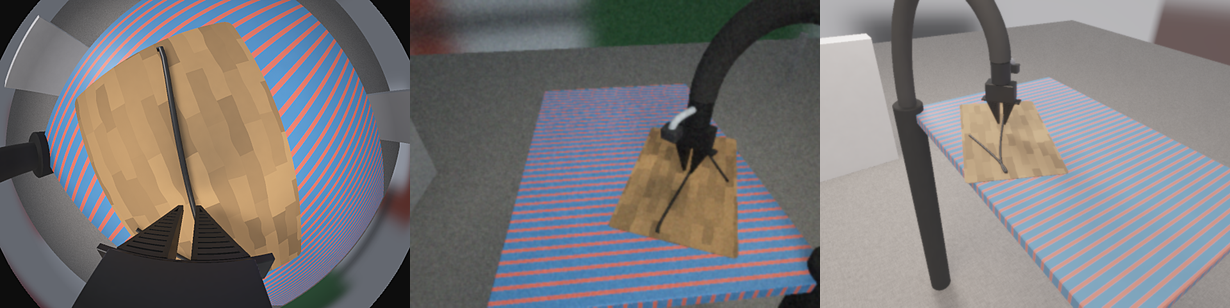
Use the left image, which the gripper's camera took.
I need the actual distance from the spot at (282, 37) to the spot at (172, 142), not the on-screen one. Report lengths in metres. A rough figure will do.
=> 0.21m
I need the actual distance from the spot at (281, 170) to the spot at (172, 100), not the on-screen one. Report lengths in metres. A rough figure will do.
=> 0.15m
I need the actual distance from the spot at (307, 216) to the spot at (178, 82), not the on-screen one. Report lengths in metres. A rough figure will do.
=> 0.26m
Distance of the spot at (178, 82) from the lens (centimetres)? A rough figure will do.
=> 13cm
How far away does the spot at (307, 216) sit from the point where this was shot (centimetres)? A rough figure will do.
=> 17cm
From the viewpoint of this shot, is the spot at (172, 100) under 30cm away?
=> Yep
